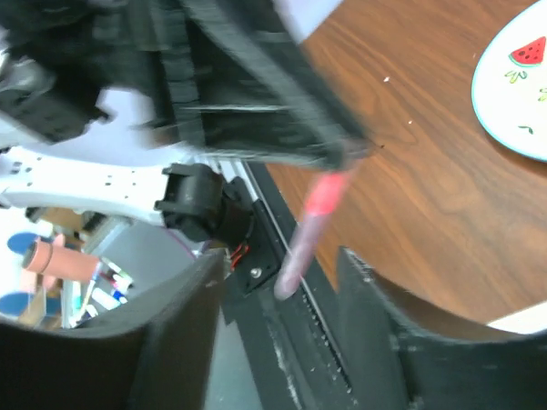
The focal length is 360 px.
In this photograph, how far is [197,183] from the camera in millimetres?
444

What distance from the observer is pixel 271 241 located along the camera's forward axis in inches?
19.63

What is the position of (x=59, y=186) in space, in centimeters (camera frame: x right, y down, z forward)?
(-24.8, -2.1, 41.8)

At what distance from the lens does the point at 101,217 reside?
106.4 centimetres

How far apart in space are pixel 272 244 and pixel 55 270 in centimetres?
52.1

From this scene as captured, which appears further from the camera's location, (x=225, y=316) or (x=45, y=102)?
(x=225, y=316)

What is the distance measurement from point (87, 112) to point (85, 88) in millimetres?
16

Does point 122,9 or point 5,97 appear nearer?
point 122,9

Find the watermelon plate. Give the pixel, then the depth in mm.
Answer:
(529, 107), 346 mm

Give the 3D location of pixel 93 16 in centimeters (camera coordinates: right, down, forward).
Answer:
(-10.3, -10.7, 20.7)

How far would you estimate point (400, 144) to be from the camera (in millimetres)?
436

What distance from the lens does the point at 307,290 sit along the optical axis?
1.452 ft

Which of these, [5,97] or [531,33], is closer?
[5,97]

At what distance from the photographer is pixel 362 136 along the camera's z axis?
0.149m

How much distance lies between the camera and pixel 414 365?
0.199 ft

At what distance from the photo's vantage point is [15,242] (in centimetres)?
243.1

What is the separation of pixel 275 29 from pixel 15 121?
22.4 cm

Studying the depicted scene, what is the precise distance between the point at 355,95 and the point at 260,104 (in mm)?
399
